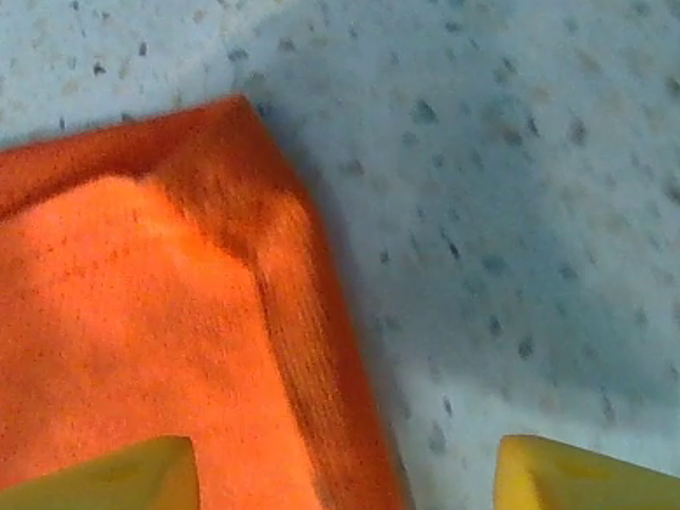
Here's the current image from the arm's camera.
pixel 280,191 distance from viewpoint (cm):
10.6
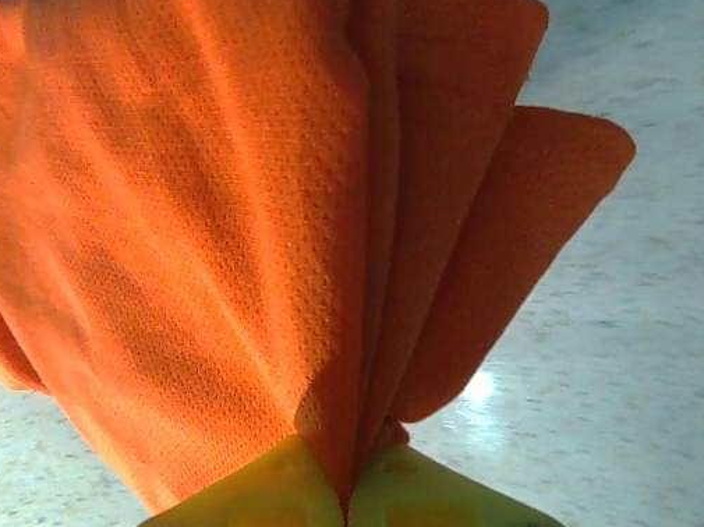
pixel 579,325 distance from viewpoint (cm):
22.8
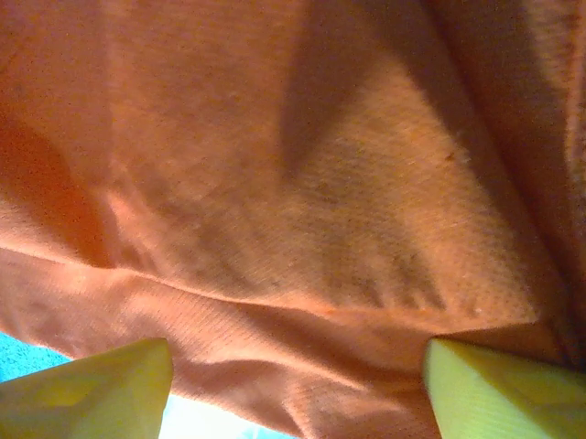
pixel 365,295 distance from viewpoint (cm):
8.2
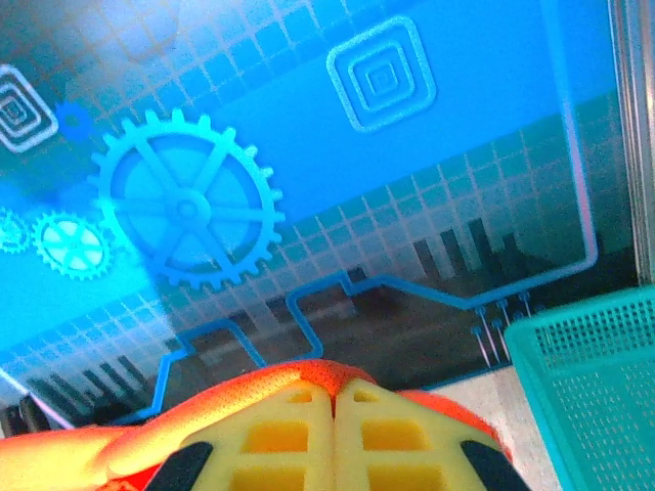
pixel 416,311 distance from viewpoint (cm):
67.5
